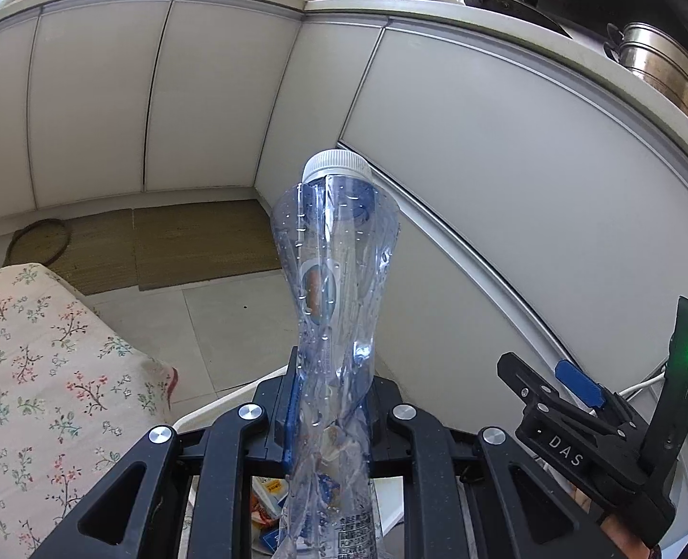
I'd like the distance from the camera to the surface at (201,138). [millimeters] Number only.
759

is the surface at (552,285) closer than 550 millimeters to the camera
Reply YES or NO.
YES

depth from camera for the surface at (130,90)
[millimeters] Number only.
513

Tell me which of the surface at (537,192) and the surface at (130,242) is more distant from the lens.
surface at (130,242)

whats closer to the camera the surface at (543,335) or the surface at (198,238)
surface at (543,335)

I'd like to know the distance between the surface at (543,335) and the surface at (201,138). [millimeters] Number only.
978

